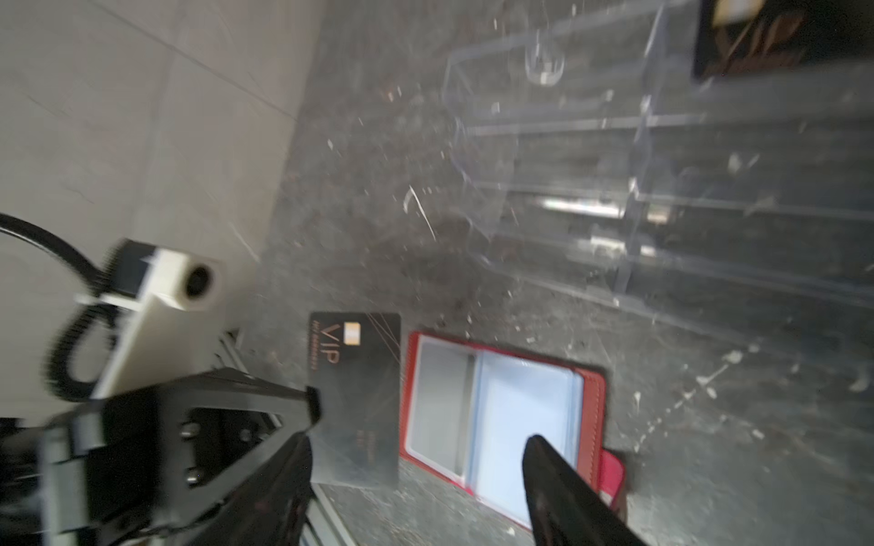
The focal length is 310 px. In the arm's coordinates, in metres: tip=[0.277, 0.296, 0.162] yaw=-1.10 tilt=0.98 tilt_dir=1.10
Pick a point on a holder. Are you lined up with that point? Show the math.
Holder: pixel (593, 392)
Where the gripper would land, going straight down: (560, 402)
Error right in the picture ≈ 0.019 m
Error up in the picture ≈ 0.007 m
Picture right, in the arm's axes = (cos(yaw), sin(yaw)) = (cos(-1.10), sin(-1.10)) = (0.454, -0.891)
Picture up, in the arm's axes = (-sin(yaw), cos(yaw)) = (0.891, 0.454)
Move = error right × picture right + error up × picture up = 0.019 × (0.454, -0.891) + 0.007 × (0.891, 0.454) = (0.015, -0.014) m
Target = tip + move = (0.277, 0.296) + (0.015, -0.014) = (0.292, 0.282) m
Length of the move = √(0.015² + (-0.014)²) = 0.021 m
Lined up (within 0.02 m)? 0.021 ≥ 0.02, so no
